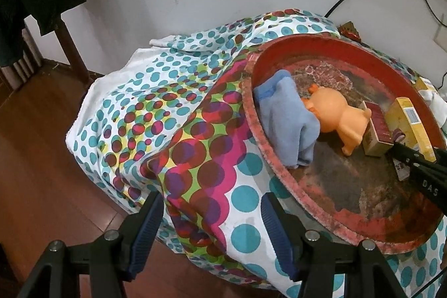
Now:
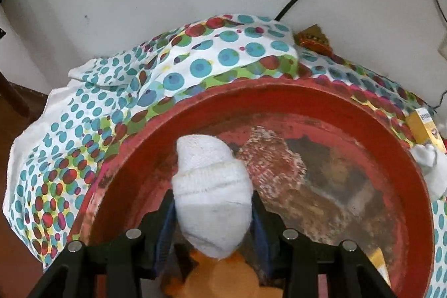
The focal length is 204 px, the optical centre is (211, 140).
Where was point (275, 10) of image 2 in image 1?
[324, 12]
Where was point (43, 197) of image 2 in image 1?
[137, 112]
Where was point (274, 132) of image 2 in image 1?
[332, 65]
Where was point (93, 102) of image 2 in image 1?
[178, 62]
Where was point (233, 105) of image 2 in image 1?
[311, 45]
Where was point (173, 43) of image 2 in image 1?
[264, 19]
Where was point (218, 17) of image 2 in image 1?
[291, 9]
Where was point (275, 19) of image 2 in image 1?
[324, 16]
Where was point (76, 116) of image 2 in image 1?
[163, 69]
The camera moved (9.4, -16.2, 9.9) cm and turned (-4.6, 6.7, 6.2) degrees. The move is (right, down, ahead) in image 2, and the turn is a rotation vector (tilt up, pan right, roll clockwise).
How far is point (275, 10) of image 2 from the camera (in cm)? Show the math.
Match in image 1: (324, 12)
Lens distortion: too large to triangulate
Depth ≈ 26.1 cm
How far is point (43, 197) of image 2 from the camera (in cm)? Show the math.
Match in image 1: (137, 112)
Lens distortion: too large to triangulate
Depth ≈ 24.8 cm
